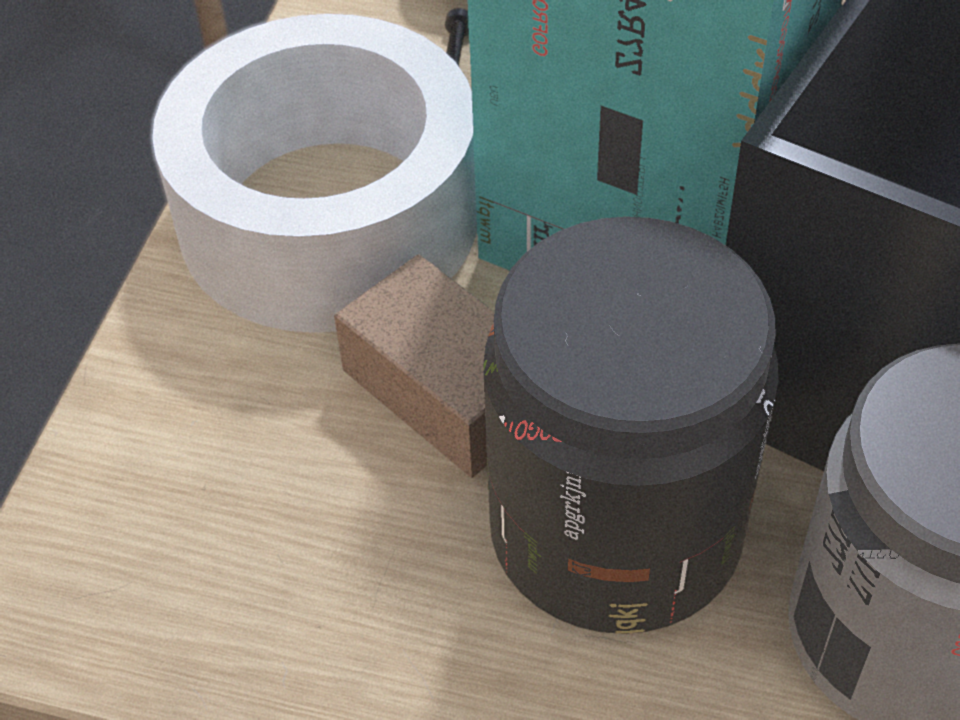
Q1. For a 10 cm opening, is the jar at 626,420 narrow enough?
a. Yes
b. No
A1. a.

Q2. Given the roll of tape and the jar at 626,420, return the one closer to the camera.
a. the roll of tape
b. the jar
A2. b.

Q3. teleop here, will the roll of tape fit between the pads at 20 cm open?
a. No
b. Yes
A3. b.

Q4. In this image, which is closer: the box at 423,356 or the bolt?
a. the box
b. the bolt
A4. a.

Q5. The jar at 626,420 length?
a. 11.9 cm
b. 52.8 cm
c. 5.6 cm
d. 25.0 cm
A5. a.

